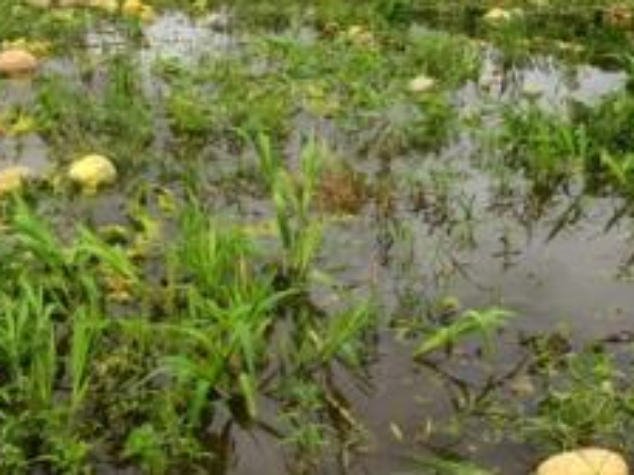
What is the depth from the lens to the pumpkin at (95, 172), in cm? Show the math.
Opposite edges: (65, 173), (118, 173)
Actual span across the view: about 23.2 cm
Span in pixels = 118 - 65 = 53 px
Focal length: about 1090 px
Depth = focal length * actual span / span in pixels = 1090 * 23.2 / 53 = 477.1 cm
